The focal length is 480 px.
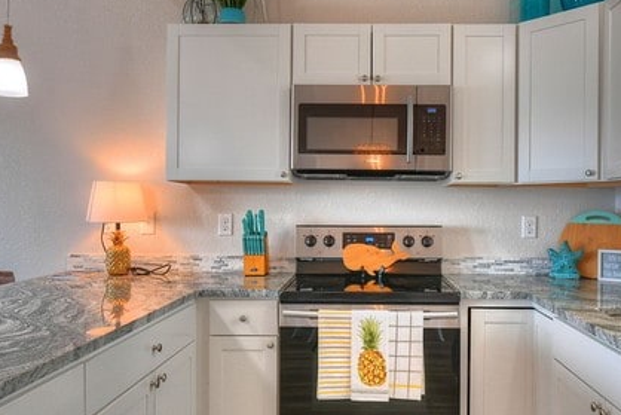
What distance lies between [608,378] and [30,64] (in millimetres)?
3074

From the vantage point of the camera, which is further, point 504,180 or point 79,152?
point 79,152

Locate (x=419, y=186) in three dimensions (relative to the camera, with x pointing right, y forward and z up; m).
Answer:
(0.58, 2.49, 0.11)

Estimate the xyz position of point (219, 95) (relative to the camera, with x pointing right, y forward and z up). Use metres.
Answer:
(-0.43, 2.29, 0.52)

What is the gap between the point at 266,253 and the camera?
94.3 inches

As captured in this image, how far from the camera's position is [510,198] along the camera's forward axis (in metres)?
2.46

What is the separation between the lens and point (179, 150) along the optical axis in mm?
2319

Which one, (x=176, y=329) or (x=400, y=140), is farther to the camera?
(x=400, y=140)

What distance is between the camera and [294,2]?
2.60 m

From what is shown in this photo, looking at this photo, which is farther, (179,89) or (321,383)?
(179,89)

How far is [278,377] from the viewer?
1970mm

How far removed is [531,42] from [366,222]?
1.17m

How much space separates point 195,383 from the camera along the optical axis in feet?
6.36

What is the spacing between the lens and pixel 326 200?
2549mm

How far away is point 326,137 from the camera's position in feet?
7.24

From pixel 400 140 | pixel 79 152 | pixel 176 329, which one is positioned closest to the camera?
pixel 176 329

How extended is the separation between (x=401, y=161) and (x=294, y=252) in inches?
30.5

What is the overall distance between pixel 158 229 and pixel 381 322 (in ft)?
4.60

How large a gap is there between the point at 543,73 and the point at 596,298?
3.33 ft

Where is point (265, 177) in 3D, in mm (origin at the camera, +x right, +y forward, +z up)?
(-210, 2279, 140)

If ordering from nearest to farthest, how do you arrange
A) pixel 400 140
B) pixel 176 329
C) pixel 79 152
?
pixel 176 329 → pixel 400 140 → pixel 79 152

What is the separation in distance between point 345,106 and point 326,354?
3.61ft

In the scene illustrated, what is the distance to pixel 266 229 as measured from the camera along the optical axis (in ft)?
8.45
